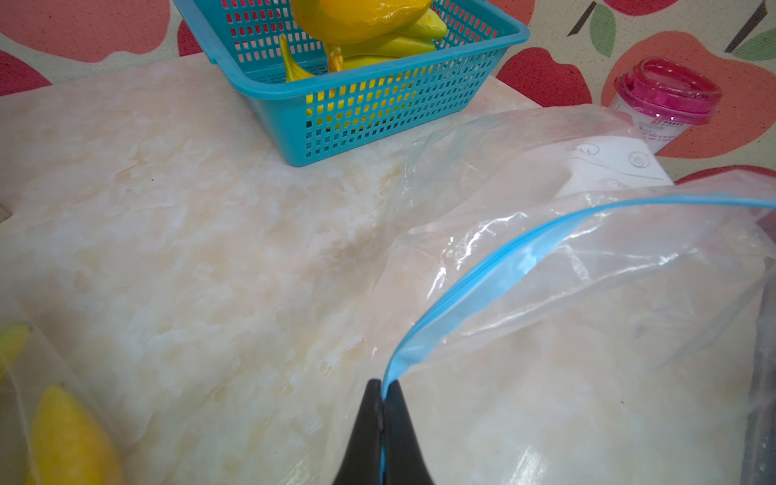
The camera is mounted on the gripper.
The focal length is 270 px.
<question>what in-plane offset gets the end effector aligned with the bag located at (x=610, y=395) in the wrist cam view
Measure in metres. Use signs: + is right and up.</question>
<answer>+0.182, -0.115</answer>
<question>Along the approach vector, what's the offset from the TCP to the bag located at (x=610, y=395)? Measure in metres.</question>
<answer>0.078</answer>
